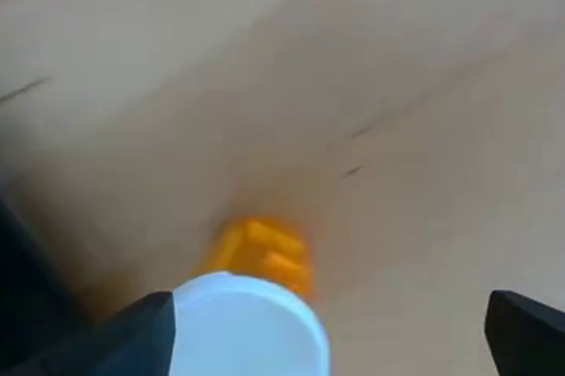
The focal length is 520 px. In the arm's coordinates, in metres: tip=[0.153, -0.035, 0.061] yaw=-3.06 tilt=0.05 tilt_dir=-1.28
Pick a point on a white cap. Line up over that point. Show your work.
White cap: pixel (251, 356)
Where the gripper would land: (310, 216)
Error right in the picture ~ -0.017 m
Error up in the picture ~ -0.017 m
Picture right, in the arm's axes = (cos(yaw), sin(yaw)) = (cos(-3.06), sin(-3.06)) = (-0.997, -0.082)
Picture up, in the arm's axes = (-sin(yaw), cos(yaw)) = (0.082, -0.997)
Move = error right * picture right + error up * picture up = -0.017 * (-0.997, -0.082) + (-0.017) * (0.082, -0.997) = (0.016, 0.018) m
Goal = tip + move = (0.153, -0.035) + (0.016, 0.018) = (0.169, -0.017) m
Distance to move = sqrt(0.016**2 + 0.018**2) = 0.024 m
Lined up before the move (within 0.02 m)? 0.024 >= 0.02, so no
